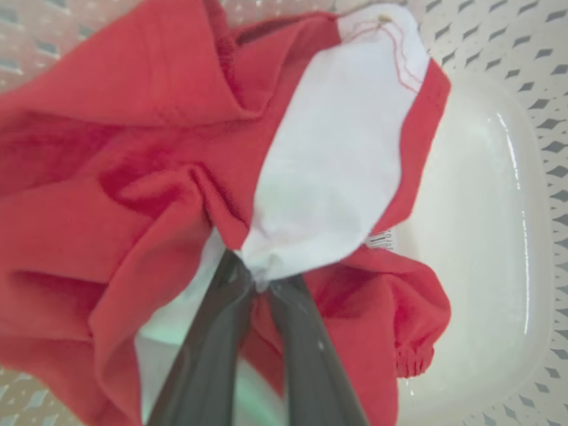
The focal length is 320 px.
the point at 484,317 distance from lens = 201 mm
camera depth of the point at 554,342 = 170 mm
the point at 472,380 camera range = 183 mm
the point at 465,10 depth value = 146 mm
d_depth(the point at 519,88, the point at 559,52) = 24 mm
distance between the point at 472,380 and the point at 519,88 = 161 mm
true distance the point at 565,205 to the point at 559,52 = 73 mm
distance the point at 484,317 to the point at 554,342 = 36 mm
